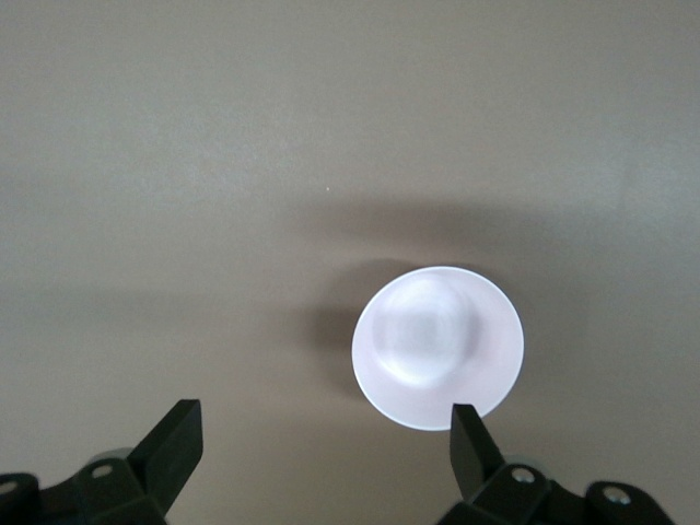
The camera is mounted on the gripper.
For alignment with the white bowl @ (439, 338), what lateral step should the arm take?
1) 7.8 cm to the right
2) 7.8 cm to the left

1

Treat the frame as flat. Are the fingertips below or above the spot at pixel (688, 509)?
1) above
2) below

1

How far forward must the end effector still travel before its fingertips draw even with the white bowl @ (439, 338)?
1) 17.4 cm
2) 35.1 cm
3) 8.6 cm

1

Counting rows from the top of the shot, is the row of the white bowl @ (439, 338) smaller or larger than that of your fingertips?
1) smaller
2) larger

1

